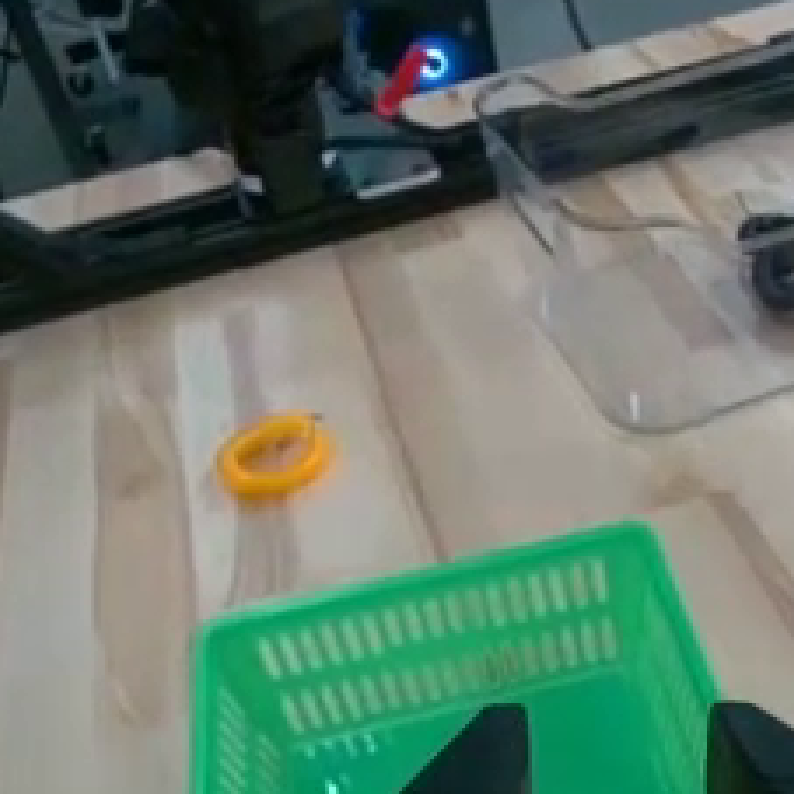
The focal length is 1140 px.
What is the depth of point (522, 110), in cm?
68.3
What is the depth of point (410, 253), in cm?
64.7
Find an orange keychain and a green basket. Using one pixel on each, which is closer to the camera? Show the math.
Orange keychain: at (285, 442), depth ≈ 52.9 cm
Green basket: at (348, 676), depth ≈ 38.7 cm
Compare the depths: 38.7 < 52.9
Answer: green basket
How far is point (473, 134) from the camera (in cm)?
69.4
